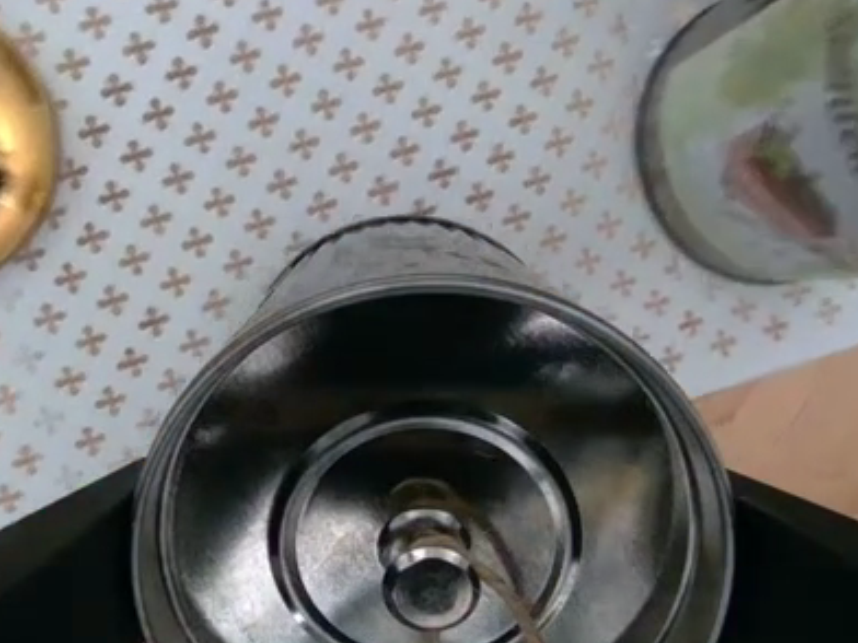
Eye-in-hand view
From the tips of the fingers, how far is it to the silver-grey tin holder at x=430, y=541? 2.9 centimeters
